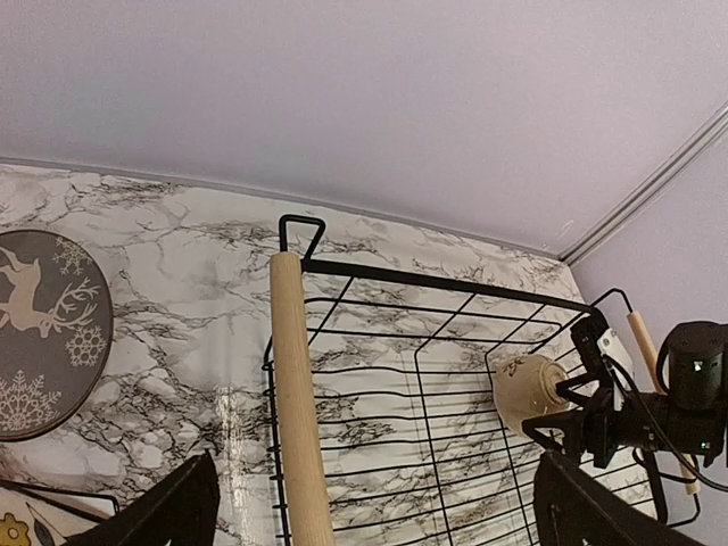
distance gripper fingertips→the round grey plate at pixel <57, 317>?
0.351 m from the fingertips.
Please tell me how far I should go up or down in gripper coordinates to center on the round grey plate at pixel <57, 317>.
Go 0.061 m down.
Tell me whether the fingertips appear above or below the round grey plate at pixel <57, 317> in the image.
In the image, the fingertips are below the round grey plate at pixel <57, 317>.
